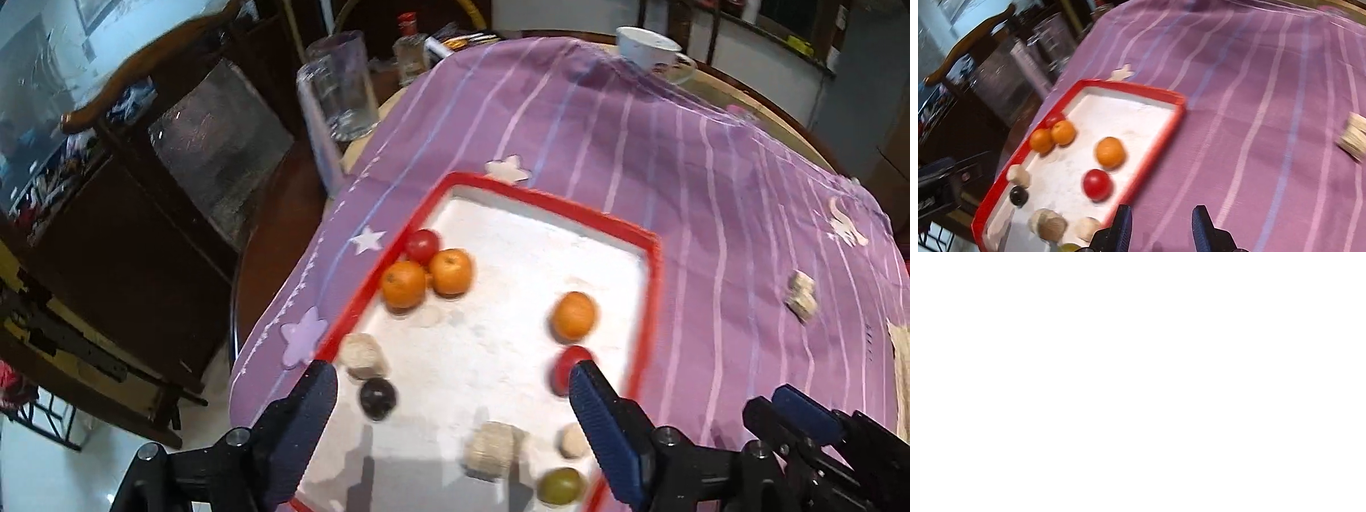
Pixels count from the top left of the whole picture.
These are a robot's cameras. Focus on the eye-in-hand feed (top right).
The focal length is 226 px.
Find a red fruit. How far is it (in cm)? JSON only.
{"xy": [1097, 184], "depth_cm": 21.6}
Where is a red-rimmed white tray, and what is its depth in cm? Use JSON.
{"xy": [1167, 127], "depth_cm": 22.7}
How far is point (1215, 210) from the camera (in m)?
0.19
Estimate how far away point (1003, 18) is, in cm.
55.0
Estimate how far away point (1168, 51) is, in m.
0.35
